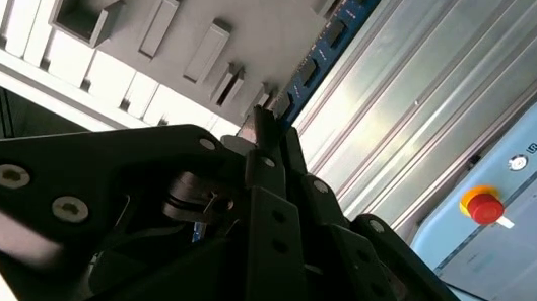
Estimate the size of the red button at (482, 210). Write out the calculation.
True size ~ 2.8 cm
Opposite edges: (474, 219), (496, 197)
Size in pixels = sqrt((496 - 474)**2 + (219 - 197)**2) = 31 px
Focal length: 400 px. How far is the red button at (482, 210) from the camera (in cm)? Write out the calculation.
Depth = focal length * true size / size in pixels = 400 * 2.8 / 31 = 36.1 cm
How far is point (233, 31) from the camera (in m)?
0.340
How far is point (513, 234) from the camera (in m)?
0.414
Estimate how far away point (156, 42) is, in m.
0.337
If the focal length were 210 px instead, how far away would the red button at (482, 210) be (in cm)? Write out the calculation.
Depth = focal length * true size / size in pixels = 210 * 2.8 / 31 = 19.0 cm
